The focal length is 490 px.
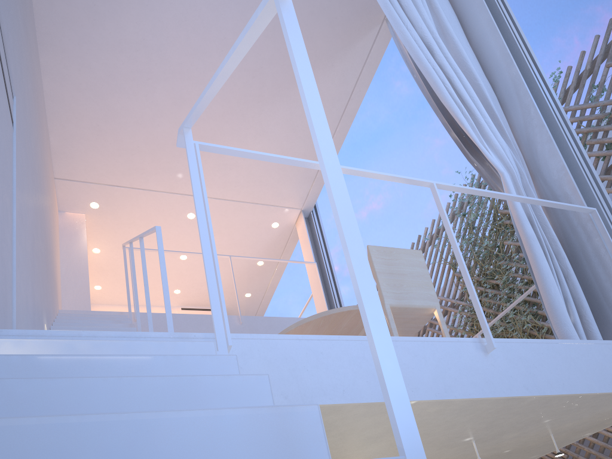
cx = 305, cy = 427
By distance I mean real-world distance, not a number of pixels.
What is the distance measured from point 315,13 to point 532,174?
5.40 feet

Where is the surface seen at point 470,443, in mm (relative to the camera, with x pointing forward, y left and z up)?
(1554, -518, -52)

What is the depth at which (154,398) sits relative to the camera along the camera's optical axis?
523 millimetres

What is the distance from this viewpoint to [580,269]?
1699 millimetres

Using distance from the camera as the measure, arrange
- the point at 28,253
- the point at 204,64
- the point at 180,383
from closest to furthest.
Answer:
the point at 180,383 < the point at 28,253 < the point at 204,64

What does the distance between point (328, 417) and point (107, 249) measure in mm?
3492

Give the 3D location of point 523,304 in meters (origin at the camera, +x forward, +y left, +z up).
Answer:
(3.91, -1.73, 0.98)

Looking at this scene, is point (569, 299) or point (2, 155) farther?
point (569, 299)

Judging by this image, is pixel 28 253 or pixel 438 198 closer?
pixel 438 198

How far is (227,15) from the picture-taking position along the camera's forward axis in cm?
252

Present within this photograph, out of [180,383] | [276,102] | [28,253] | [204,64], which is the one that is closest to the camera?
[180,383]

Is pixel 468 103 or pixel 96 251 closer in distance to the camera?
pixel 468 103

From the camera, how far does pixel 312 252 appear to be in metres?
3.74

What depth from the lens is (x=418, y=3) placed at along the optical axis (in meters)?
2.04

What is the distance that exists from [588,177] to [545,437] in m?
0.95

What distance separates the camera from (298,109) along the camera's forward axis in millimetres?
3079

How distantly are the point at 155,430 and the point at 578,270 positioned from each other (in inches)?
69.9

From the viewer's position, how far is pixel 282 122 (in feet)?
10.3

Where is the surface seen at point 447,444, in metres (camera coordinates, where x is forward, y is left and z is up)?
(1.50, -0.43, -0.05)

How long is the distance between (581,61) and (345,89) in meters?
1.93

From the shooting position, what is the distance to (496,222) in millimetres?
4147

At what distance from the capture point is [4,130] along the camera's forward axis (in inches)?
50.4

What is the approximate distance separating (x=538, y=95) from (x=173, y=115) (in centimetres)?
208
